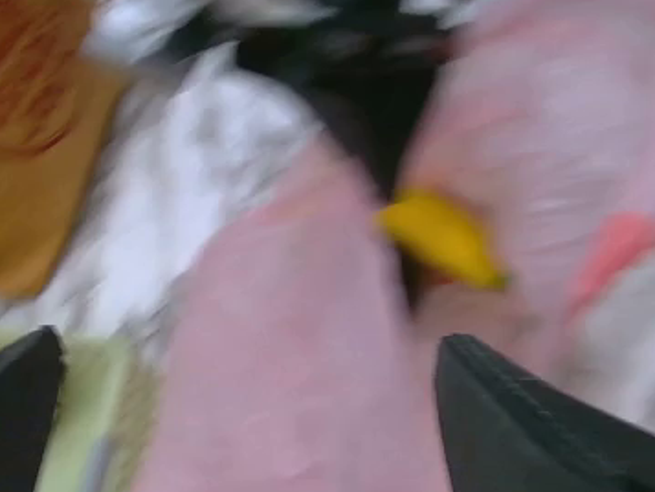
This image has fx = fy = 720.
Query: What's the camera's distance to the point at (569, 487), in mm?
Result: Roughly 88 millimetres.
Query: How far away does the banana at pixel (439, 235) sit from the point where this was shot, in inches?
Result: Roughly 18.3 inches.
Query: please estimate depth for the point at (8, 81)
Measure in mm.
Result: Roughly 528 millimetres.
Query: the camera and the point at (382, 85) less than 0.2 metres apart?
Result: No.
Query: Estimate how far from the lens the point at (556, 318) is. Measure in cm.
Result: Roughly 46.8 centimetres.
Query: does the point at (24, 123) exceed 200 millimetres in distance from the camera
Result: Yes.
